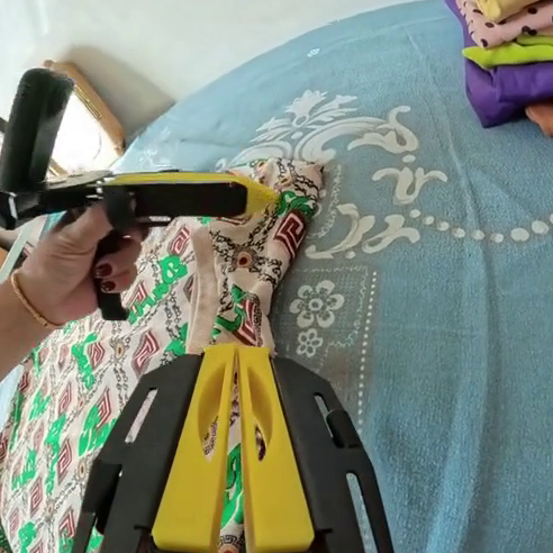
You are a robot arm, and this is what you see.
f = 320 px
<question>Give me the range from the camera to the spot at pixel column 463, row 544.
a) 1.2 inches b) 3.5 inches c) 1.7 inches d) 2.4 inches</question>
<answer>b</answer>
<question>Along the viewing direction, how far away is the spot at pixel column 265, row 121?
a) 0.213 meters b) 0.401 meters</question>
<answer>b</answer>
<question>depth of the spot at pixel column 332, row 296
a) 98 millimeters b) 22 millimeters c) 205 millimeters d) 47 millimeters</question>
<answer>c</answer>
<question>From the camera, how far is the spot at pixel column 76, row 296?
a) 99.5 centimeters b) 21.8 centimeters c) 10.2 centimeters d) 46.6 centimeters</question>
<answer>b</answer>
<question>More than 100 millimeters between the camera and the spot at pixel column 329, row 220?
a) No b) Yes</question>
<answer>b</answer>
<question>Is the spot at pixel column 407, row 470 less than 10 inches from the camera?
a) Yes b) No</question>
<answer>a</answer>
